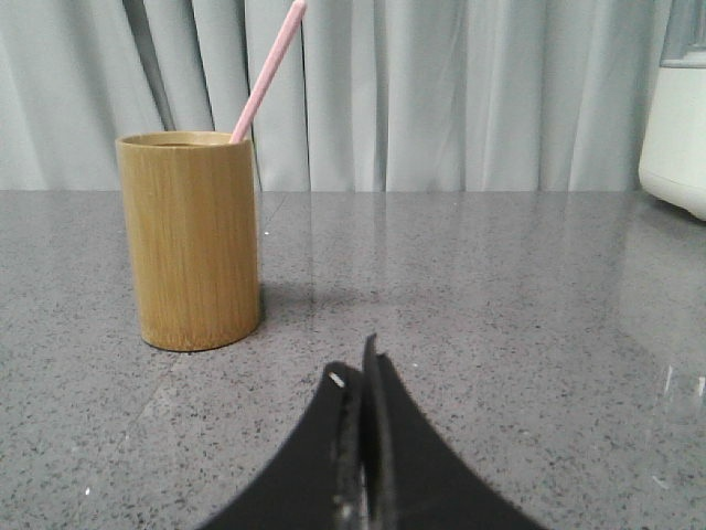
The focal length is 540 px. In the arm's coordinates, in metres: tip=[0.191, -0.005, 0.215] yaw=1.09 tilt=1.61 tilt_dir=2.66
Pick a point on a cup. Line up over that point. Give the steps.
Cup: at (188, 181)
Going straight down, the gripper lands: below the image
Error right in the image ~ -0.097 m
Error up in the image ~ 0.209 m
Image right, in the arm's axes = (cos(yaw), sin(yaw)) = (cos(1.09), sin(1.09)) = (0.462, 0.887)
Image up, in the arm's axes = (-sin(yaw), cos(yaw)) = (-0.887, 0.462)
Move = error right * image right + error up * image up = -0.097 * (0.462, 0.887) + 0.209 * (-0.887, 0.462) = (-0.230, 0.011) m
Goal = tip + move = (0.191, -0.005) + (-0.230, 0.011) = (-0.039, 0.006) m
Distance to move = sqrt((-0.230)**2 + 0.011**2) = 0.230 m
Lined up before the move (within 0.02 m)? 0.230 >= 0.02, so no
